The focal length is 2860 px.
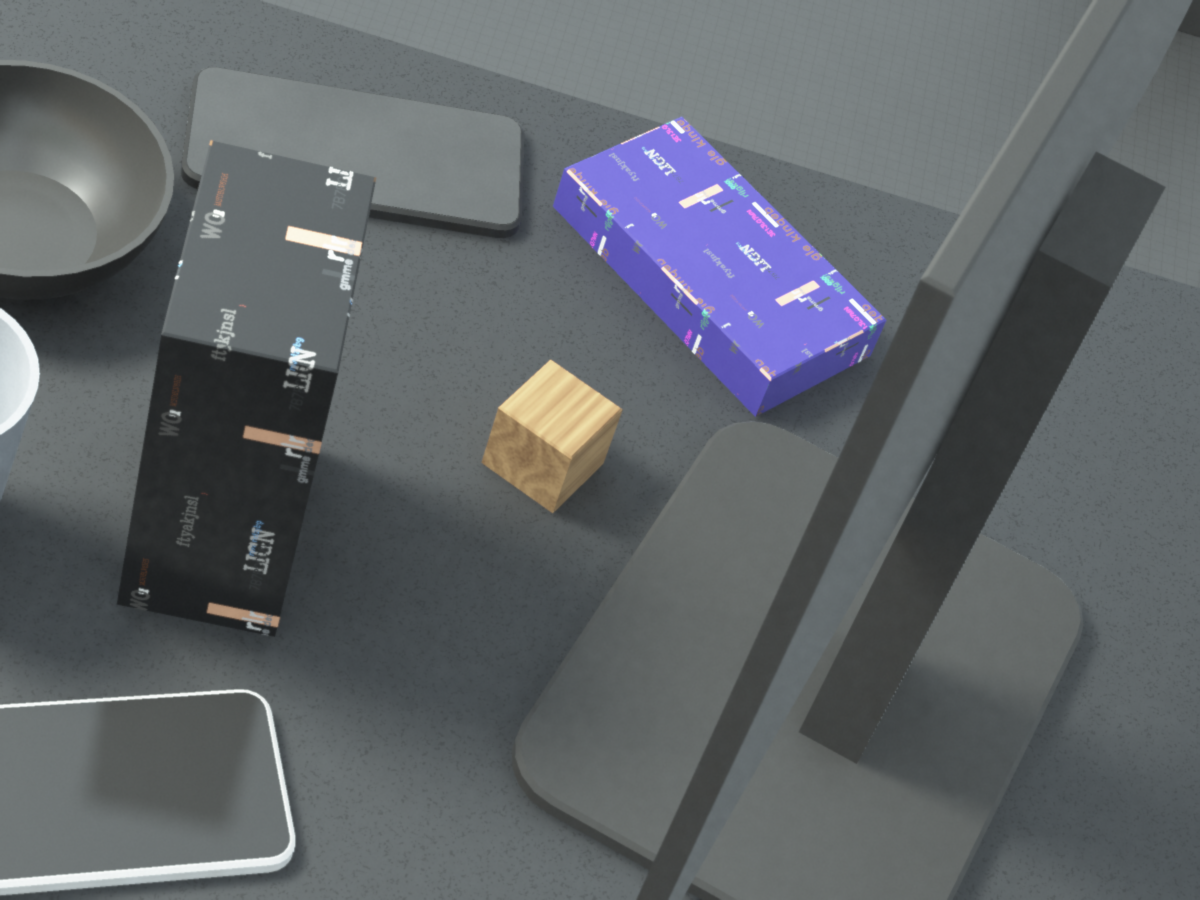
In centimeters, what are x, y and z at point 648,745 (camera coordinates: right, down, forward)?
(1.8, 11.0, 106.6)

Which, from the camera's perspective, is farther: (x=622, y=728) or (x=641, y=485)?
(x=641, y=485)

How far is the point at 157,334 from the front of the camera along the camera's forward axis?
1152mm

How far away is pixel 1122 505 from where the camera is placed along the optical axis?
3.979 ft

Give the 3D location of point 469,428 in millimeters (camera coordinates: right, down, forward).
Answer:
(-53, -9, 1158)

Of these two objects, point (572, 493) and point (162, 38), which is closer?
point (572, 493)

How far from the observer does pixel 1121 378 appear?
126.1 cm

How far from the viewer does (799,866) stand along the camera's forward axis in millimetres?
1048

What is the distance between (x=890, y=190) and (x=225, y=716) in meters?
1.651

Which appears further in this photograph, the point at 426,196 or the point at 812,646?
the point at 426,196

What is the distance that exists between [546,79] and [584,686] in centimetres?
157.4

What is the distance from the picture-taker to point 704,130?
259.6cm

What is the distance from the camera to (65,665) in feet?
3.421

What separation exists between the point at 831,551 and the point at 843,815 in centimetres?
42.4

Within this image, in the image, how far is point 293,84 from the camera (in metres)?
1.249

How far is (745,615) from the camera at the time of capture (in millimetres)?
1116

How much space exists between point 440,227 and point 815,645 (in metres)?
0.427
